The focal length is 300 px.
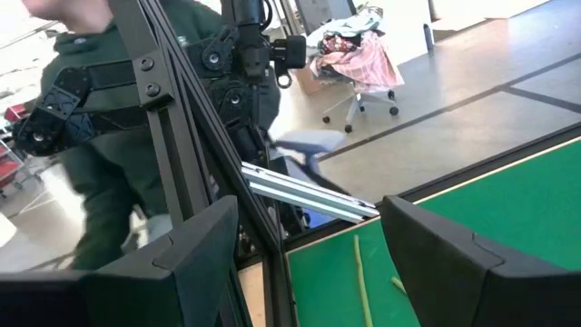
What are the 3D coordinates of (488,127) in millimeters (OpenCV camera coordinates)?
(1049, -172, 1535)

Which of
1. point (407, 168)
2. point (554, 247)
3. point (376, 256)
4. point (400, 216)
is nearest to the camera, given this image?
point (400, 216)

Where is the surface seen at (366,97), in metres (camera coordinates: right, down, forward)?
(0.661, -0.538, 2.527)

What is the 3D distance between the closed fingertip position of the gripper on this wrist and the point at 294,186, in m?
0.190

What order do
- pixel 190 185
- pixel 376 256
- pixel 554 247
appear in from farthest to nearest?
pixel 376 256 > pixel 554 247 > pixel 190 185

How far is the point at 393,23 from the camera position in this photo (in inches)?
104.86

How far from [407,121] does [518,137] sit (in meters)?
0.646

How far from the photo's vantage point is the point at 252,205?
27.9 centimetres

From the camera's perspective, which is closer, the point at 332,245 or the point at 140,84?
the point at 140,84

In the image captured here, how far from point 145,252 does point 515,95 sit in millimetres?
2155

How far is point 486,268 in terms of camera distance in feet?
0.198

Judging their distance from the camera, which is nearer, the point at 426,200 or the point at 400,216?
the point at 400,216

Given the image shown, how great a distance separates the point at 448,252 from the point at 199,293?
0.061 m

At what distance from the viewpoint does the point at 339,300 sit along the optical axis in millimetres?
241

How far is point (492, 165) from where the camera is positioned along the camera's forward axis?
0.300m

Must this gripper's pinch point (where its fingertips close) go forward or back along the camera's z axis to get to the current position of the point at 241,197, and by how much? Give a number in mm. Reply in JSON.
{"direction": "forward", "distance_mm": 162}

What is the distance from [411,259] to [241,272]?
0.798 feet

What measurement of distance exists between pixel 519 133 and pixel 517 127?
0.053 metres

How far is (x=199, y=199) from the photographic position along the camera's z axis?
161 millimetres

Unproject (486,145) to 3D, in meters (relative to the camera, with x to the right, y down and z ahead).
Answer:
(0.961, -0.071, 1.426)

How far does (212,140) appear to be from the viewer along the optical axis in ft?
0.799

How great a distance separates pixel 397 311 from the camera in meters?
0.213

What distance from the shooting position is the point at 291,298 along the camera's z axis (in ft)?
0.842

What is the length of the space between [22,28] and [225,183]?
138.77 inches

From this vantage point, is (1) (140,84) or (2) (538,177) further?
(2) (538,177)

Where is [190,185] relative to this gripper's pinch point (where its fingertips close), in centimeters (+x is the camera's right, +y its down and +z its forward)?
(-6.5, -0.4, 5.4)

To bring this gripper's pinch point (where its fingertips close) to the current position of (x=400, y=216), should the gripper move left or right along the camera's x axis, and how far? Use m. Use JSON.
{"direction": "right", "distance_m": 0.025}
